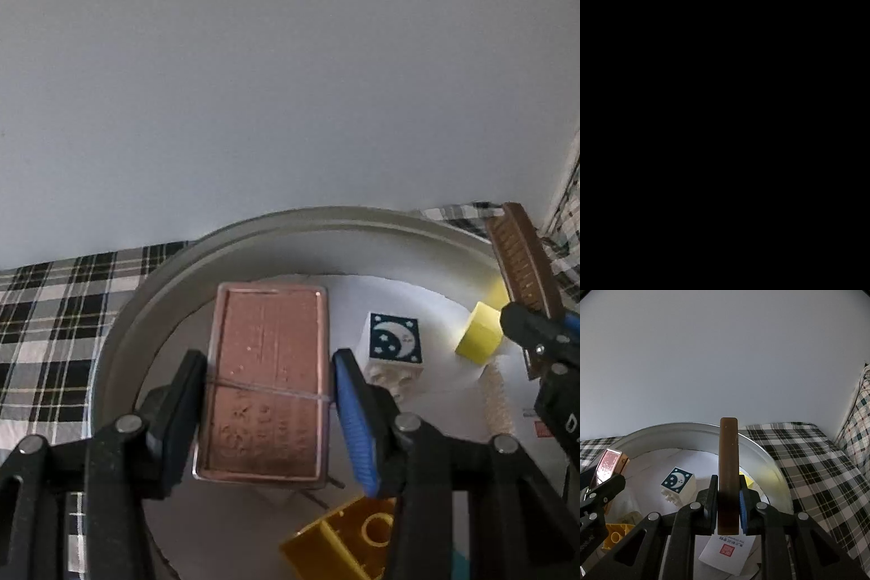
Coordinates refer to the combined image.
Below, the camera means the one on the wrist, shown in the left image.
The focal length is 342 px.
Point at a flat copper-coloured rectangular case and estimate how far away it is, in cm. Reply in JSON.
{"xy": [267, 382], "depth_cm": 10.9}
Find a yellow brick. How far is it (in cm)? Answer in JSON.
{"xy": [345, 553], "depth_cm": 8.4}
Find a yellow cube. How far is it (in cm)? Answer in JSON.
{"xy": [479, 340], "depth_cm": 19.3}
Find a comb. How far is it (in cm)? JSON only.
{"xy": [522, 265], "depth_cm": 14.0}
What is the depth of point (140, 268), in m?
0.296
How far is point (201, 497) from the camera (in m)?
0.136
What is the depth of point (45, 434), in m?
0.157
